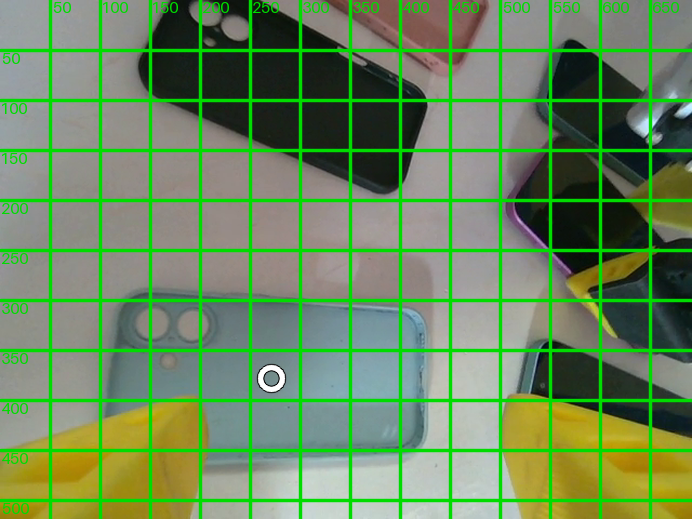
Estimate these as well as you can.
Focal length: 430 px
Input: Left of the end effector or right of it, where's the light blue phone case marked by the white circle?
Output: left
